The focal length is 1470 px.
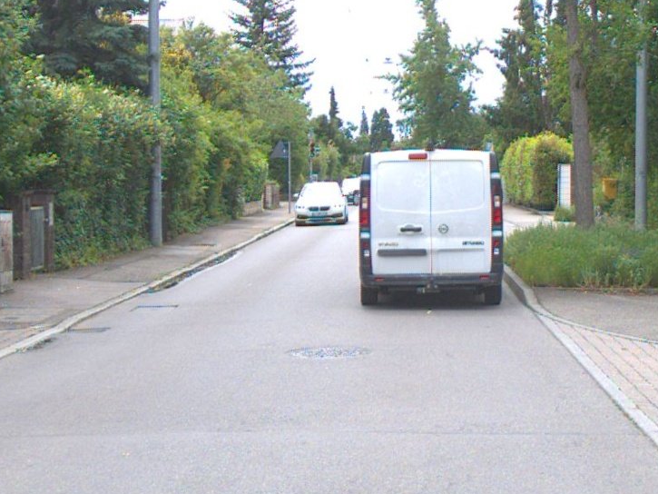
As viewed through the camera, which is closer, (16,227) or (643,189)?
(16,227)

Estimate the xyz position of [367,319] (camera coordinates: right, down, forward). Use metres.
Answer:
(0.45, 0.80, 16.94)

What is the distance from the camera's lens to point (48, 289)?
71.8 ft

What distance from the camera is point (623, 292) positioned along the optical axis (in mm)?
19367

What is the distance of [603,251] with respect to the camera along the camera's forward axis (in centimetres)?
1973

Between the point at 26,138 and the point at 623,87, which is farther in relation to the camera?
the point at 623,87

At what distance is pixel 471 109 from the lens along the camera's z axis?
76.9 meters

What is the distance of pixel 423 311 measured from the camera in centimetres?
1809

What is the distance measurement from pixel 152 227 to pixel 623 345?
22.3 m

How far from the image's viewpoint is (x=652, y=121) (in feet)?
124

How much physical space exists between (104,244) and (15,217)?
6.64 m

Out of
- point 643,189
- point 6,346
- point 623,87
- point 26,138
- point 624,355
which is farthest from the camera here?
point 623,87

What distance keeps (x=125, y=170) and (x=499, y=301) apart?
13798 mm

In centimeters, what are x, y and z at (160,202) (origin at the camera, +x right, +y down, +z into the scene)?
(-397, -101, 3490)

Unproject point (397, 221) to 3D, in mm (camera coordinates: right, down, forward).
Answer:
(843, -302, 17869)

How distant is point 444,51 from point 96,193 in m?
49.5

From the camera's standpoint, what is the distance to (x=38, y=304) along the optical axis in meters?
19.9

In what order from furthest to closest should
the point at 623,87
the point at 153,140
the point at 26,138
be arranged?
the point at 623,87 → the point at 153,140 → the point at 26,138

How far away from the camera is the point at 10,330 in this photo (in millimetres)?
16896

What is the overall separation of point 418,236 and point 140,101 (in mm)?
15390

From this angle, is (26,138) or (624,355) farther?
(26,138)

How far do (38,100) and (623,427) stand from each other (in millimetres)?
13712

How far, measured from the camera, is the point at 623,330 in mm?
15730
